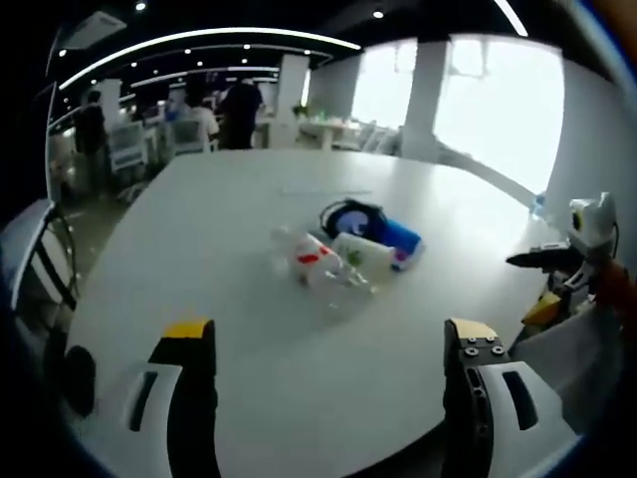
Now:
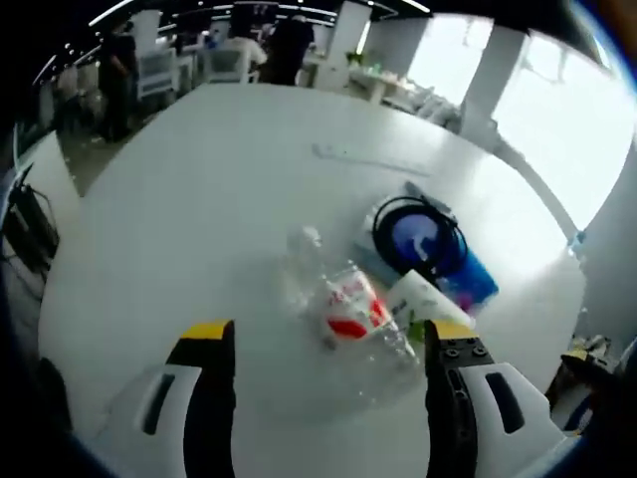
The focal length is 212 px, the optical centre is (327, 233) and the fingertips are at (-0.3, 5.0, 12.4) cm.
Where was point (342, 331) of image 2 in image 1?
[306, 260]
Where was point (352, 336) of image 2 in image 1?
[312, 261]
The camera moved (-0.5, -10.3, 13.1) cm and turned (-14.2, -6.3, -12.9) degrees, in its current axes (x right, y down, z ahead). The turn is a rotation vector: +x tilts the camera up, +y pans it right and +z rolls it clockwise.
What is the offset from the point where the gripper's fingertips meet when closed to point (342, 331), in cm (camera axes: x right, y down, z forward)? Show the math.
In image 1: (306, 260)
Lens distortion: small
With the camera's turn undone = (306, 260) rotated by (14.2, 6.3, 12.9) degrees = (330, 205)
Parallax in y = 205 - 331 = -126 px
Pixels from centre = 205 - 233 = -28 px
Depth = (focal length · move down - pixels from centre · move ahead) / parallax = (212 · (-10.3) - (-28) · 13.1) / (-126) = (-2183.6 - (-366.8)) / (-126) = -1816.8 / (-126) = 14.4 cm
Right of the camera ≈ 1.2 cm
Down from the camera ≈ 7.2 cm
From the fingertips = (right, down, depth) - fingertips = (1.2, 7.2, 14.4) - (-0.3, 5.0, 12.4) = (1.5, 2.2, 2.0) cm
Between the fingers? no
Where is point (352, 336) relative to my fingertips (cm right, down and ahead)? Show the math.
In image 1: (312, 261)
Lens distortion: small
With the camera's turn undone = (312, 261) rotated by (14.2, 6.3, 12.9) degrees = (335, 207)
Parallax in y = 207 - 336 = -129 px
Pixels from centre = 207 - 233 = -26 px
Depth = (focal length · move down - pixels from centre · move ahead) / parallax = (212 · (-10.3) - (-26) · 13.1) / (-129) = (-2183.6 - (-340.6)) / (-129) = -1843 / (-129) = 14.3 cm
Right of the camera ≈ 1.9 cm
Down from the camera ≈ 7.6 cm
From the fingertips = (right, down, depth) - fingertips = (1.9, 7.6, 14.3) - (-0.3, 5.0, 12.4) = (2.2, 2.6, 1.9) cm
Between the fingers? no
